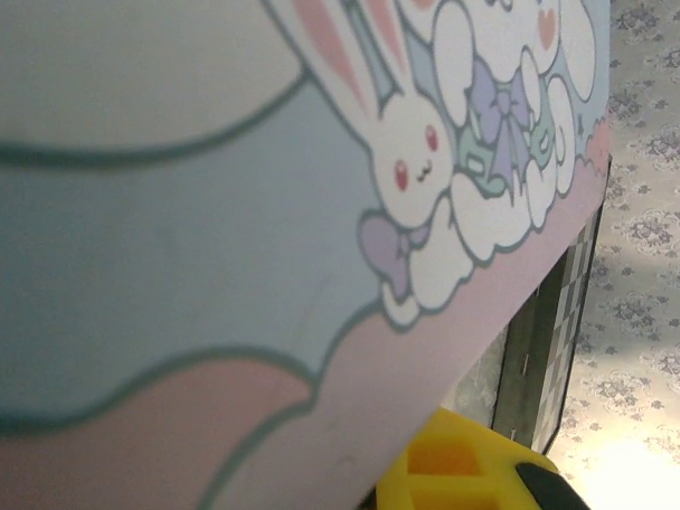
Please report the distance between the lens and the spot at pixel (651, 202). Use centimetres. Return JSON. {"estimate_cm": 59.4}
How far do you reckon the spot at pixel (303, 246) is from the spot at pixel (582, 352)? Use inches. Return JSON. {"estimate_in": 27.9}
